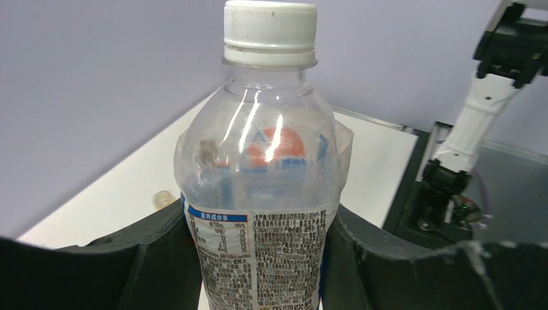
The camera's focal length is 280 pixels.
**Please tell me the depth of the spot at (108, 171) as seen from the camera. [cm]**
The spot at (108, 171) sits about 77.5 cm away.

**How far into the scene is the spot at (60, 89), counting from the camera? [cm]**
About 61.1 cm from the camera.

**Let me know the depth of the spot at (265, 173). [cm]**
Close to 8.2 cm.

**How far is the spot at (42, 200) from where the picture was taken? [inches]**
Roughly 25.9 in from the viewpoint.

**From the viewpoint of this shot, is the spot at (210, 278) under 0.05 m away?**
No

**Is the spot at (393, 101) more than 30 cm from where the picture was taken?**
Yes

